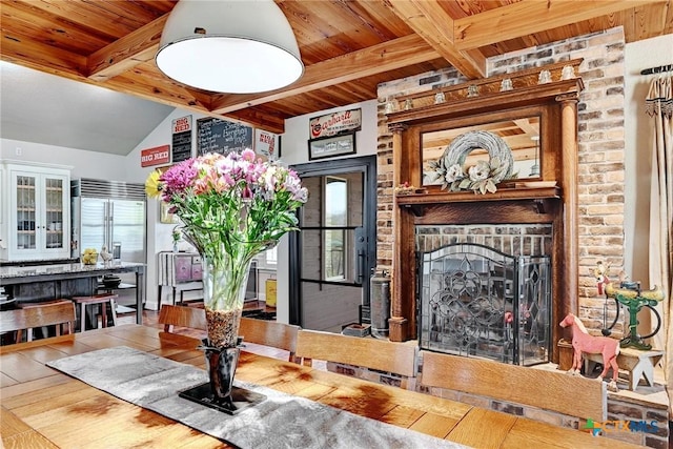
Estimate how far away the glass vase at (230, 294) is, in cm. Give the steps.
Endpoints: (227, 253), (211, 346)
True span ≈ 26.1 cm
Apparent span = √((227 - 211)² + (346 - 253)²) = 94 px
Focal length ≈ 420 px
Distance from the camera = focal length · true span / apparent span = 420 · 26.1 / 94 = 116.6 cm
